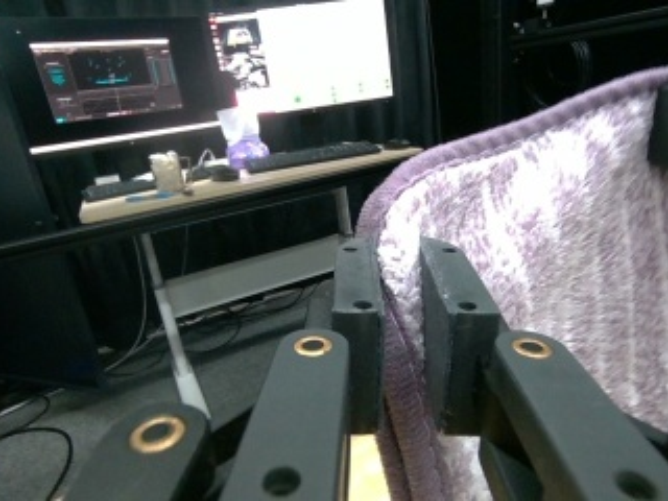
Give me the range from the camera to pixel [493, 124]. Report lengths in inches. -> 54.7 inches
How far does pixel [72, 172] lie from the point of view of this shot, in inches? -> 69.8 inches
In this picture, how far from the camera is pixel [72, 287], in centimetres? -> 138.8 centimetres
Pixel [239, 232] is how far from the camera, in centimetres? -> 208.0 centimetres
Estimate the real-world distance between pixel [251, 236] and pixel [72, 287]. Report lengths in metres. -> 0.852 metres
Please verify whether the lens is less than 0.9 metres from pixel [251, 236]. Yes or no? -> no
